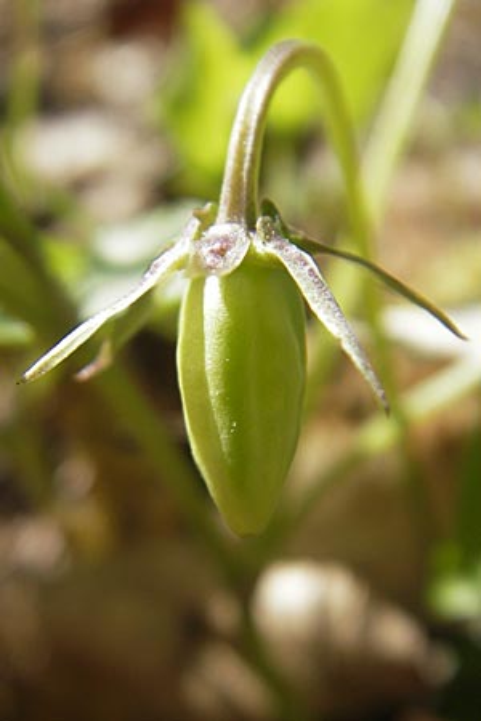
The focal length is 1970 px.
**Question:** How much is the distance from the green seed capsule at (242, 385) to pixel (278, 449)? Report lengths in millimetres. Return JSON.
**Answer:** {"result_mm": 3}

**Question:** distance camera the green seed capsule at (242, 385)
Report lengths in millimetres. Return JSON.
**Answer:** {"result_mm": 76}

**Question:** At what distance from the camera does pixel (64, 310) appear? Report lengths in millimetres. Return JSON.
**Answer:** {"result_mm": 95}

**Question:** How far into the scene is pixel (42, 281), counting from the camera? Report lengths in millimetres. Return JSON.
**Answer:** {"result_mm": 95}

